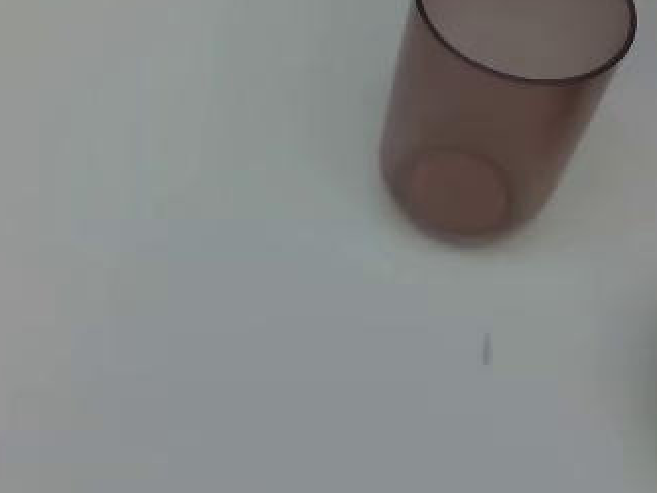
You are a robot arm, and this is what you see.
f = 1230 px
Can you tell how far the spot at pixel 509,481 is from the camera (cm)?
Around 38.8cm.
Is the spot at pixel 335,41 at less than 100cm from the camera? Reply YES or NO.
YES
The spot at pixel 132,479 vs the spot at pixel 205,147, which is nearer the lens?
It looks like the spot at pixel 132,479 is nearer.
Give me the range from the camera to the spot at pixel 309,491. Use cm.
Looks like 37.8cm.
